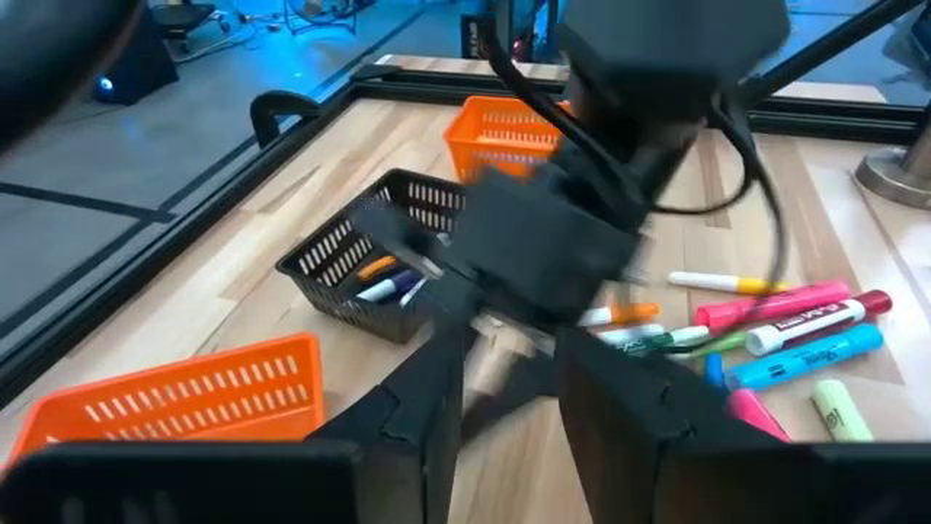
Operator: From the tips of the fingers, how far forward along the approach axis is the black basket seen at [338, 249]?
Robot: 274 mm
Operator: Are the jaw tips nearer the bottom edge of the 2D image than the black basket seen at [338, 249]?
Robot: yes
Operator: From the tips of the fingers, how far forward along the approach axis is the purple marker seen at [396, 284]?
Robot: 255 mm
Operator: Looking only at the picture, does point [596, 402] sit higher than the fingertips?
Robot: no
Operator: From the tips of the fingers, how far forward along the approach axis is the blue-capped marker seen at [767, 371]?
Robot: 162 mm
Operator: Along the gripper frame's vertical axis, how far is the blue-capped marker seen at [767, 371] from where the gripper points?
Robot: down 110 mm
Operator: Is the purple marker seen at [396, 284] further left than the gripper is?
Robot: yes
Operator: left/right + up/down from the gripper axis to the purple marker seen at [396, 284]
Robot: left 69 mm and down 88 mm
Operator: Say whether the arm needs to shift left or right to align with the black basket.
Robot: left
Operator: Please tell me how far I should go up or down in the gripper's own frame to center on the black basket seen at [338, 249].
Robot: down 65 mm
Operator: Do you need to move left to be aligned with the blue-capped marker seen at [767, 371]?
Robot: no
